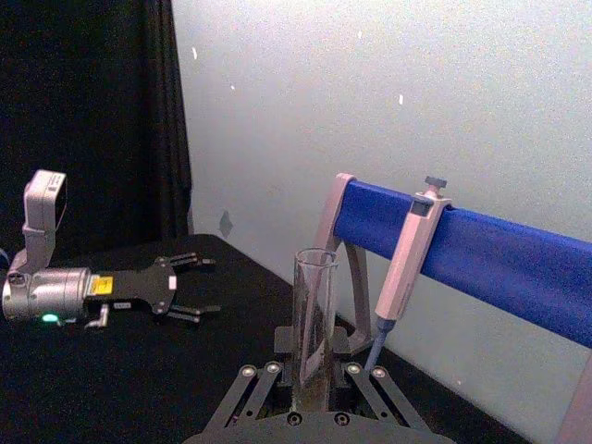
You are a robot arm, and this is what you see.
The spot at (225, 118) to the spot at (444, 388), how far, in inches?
26.3
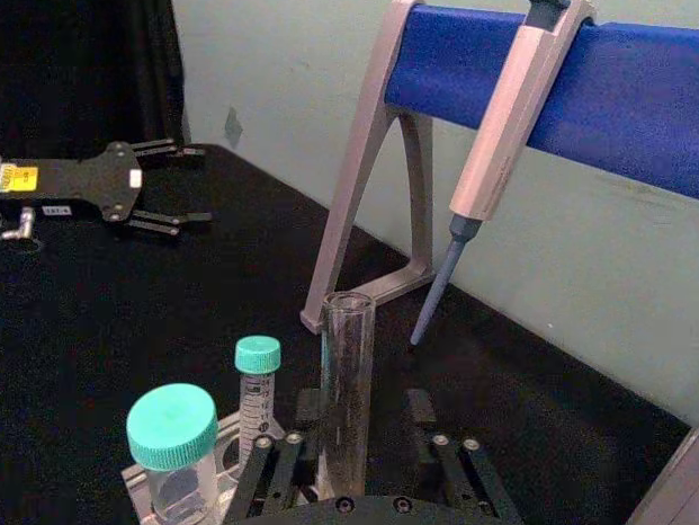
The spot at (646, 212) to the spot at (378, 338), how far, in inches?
9.3
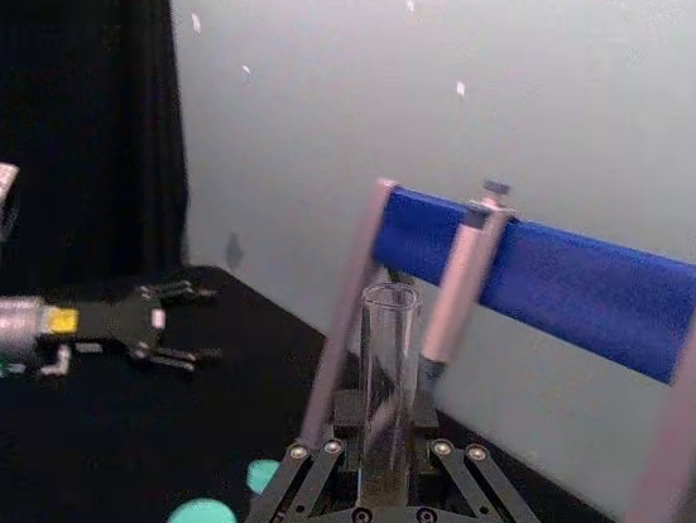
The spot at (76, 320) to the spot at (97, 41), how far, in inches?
26.2
